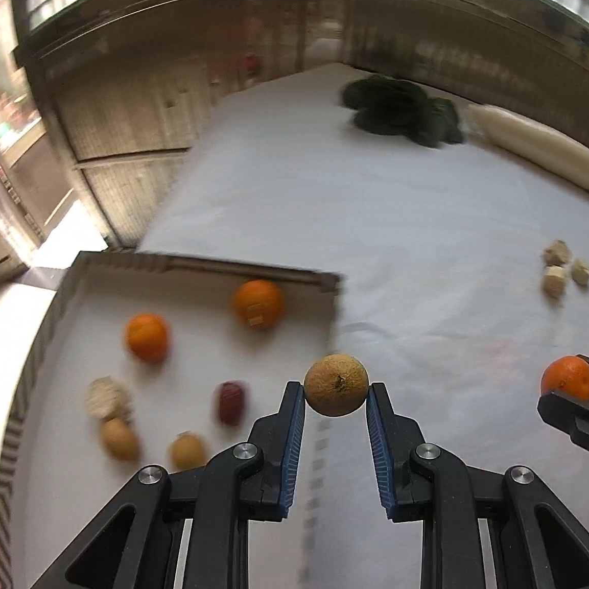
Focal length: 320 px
[request] checking depth order, the orange seen at 146,331 or the small yellow-brown fruit seen at 120,442 nearer the camera?
[reply] the small yellow-brown fruit
[request] From this photo, how wide is the brown fruit seen at 336,384?
[reply] 2.4cm
[request] So how far away from us is the brown fruit seen at 336,384 in this picture?
[reply] 11.5cm
